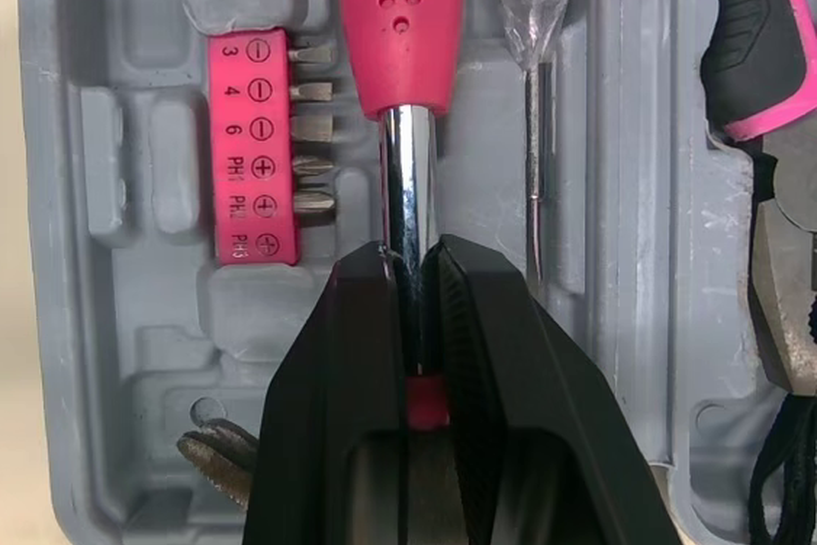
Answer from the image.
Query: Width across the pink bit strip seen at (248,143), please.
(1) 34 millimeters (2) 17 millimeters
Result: 2
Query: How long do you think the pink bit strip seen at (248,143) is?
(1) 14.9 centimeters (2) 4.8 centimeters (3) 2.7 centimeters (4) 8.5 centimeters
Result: 2
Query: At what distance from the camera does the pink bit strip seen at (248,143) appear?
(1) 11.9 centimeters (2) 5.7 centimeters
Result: 1
